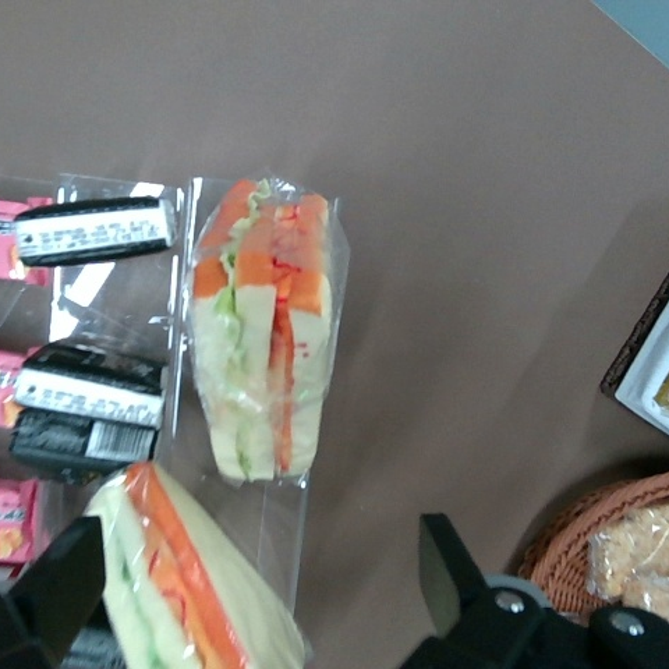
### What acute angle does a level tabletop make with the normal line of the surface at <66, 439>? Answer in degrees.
54 degrees

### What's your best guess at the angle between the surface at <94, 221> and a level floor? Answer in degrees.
5 degrees

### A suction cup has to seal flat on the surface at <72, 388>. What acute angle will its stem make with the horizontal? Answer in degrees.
86 degrees

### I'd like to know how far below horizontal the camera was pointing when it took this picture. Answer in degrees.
76 degrees

